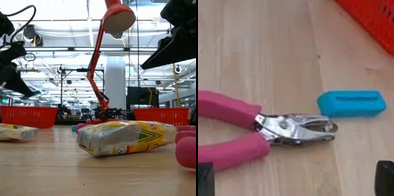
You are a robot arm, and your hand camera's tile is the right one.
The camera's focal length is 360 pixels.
### Of the spot at (x=276, y=155) and the blue block at (x=351, y=102), which has the smaller depth?
the spot at (x=276, y=155)

### Along the viewing direction, how far away is the spot at (x=264, y=168)? Roughly is fine. Say it as you would aloud.
two hundred fifty-five millimetres

### What's the depth to the spot at (x=223, y=127)? Roughly is fine. Say it as you would aloud.
two hundred sixty-eight millimetres

### Could you tell me how far apart the blue block at (x=351, y=102) and the spot at (x=328, y=98) really are? Roughly is fine. Say it as you would aloud.
twenty millimetres

### Is distance camera to the spot at (x=208, y=68) smaller than 700 millimetres?
yep

### What's the depth of the spot at (x=255, y=165) in this frame? Roughly is fine. Say it as you would aloud.
two hundred fifty-four millimetres

